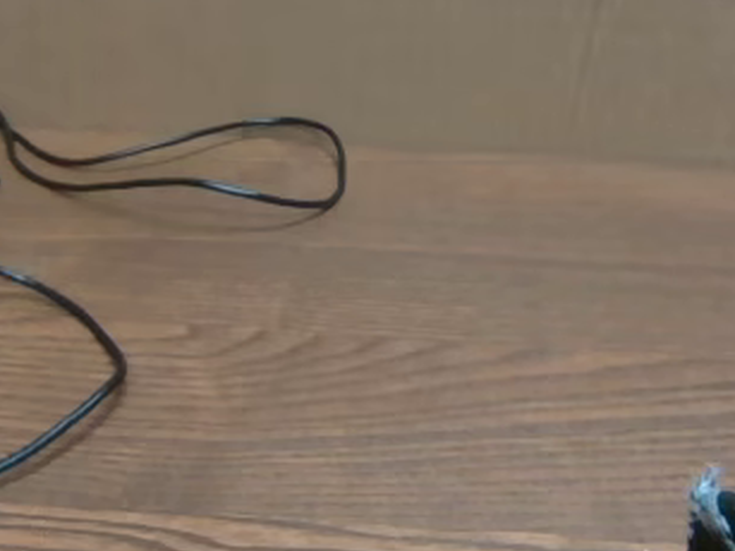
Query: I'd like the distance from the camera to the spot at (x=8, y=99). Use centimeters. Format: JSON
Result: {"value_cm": 59.9}
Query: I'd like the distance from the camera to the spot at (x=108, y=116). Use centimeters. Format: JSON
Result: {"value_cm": 60.6}
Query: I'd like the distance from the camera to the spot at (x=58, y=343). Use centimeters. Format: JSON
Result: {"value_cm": 37.9}
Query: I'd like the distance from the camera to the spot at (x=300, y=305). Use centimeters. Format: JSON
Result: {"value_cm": 42.2}
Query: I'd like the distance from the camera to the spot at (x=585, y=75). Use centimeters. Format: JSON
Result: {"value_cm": 59.0}
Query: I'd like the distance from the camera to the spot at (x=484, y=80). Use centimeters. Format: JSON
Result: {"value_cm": 59.2}
